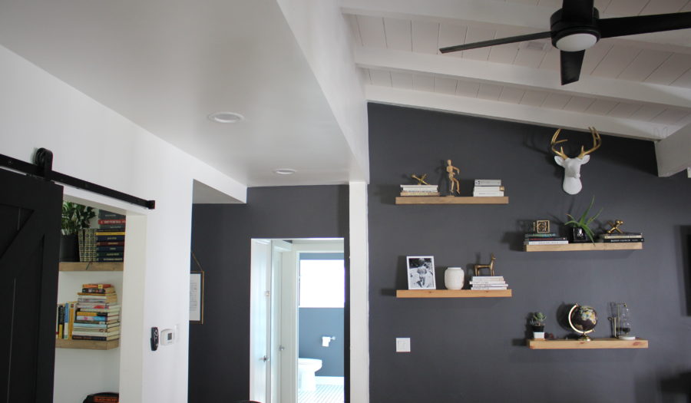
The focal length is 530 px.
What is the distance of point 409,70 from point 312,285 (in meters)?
4.97

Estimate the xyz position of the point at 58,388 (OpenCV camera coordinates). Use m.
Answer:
(-1.84, 1.20, 3.40)

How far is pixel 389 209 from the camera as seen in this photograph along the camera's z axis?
14.1 ft

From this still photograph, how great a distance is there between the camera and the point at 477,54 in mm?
3312

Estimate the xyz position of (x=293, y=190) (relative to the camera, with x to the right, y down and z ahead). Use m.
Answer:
(-0.45, -0.09, 4.60)

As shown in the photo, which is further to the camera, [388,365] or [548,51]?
[388,365]

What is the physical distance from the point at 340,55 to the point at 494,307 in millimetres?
2379

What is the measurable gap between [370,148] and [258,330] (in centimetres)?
192

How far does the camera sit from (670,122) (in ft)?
12.9

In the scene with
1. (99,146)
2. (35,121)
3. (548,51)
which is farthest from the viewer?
(548,51)

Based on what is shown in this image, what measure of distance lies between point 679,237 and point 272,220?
10.6 ft

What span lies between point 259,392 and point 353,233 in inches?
69.8

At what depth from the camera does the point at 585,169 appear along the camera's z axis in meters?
4.20

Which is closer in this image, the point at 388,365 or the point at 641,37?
the point at 641,37

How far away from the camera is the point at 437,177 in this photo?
432 centimetres

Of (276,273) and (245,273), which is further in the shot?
(276,273)

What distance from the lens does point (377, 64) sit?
3465 mm

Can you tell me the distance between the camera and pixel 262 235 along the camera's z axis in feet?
15.1

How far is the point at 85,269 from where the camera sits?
10.7 ft

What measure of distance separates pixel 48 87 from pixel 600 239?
12.2 feet

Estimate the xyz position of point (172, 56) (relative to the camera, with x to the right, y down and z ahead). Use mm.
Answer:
(-618, -518, 1890)

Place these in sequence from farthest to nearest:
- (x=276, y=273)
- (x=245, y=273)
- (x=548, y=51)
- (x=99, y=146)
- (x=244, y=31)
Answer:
(x=276, y=273), (x=245, y=273), (x=548, y=51), (x=99, y=146), (x=244, y=31)

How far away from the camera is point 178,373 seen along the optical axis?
10.4ft
